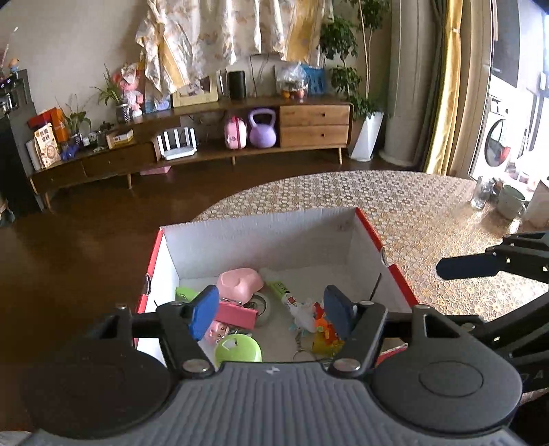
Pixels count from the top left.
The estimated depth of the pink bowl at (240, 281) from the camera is 1.1 feet.
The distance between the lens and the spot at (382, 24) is 4.4 feet.
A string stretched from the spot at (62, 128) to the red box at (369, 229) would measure 7.4 feet.
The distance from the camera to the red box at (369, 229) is 1.0 feet.
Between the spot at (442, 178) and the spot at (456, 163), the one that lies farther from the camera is the spot at (456, 163).
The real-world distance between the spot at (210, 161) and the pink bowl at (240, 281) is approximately 5.8 feet.
